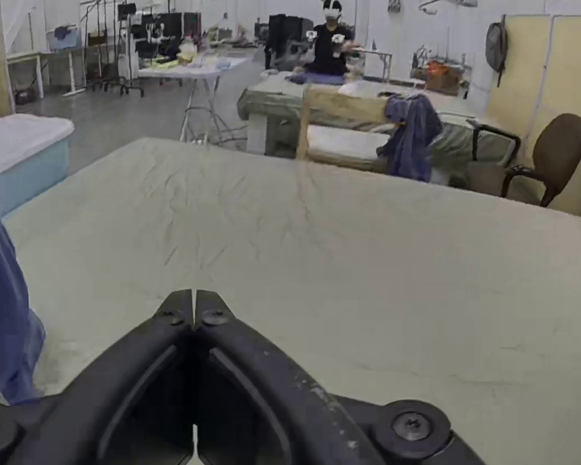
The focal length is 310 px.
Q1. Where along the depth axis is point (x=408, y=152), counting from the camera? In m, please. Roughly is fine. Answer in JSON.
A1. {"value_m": 1.16}

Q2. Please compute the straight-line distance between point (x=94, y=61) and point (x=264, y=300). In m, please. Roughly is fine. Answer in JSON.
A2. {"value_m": 5.63}

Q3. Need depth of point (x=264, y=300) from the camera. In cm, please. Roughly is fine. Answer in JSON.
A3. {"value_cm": 58}

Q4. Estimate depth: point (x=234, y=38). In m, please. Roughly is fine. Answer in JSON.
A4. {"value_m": 6.04}

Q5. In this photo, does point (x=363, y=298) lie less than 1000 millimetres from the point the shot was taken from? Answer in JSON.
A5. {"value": true}

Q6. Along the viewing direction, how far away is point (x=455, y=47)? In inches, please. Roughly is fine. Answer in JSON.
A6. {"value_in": 215}

